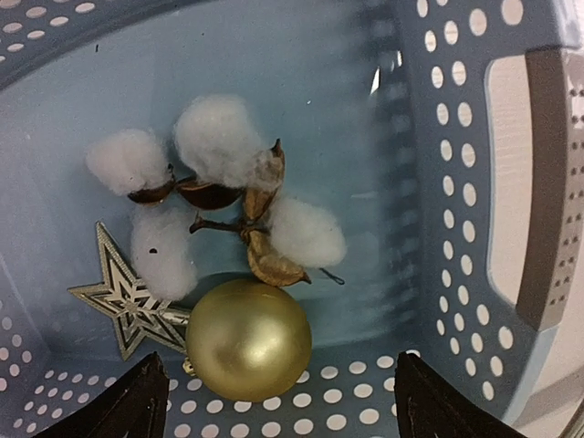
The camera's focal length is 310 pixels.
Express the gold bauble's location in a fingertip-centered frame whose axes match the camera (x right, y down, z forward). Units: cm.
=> -1.3, -0.7, 2.3
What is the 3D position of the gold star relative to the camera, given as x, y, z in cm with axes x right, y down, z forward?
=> -8.1, 5.7, 15.5
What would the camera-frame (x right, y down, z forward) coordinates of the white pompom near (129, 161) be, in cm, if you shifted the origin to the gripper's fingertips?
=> -6.1, -7.3, 1.9
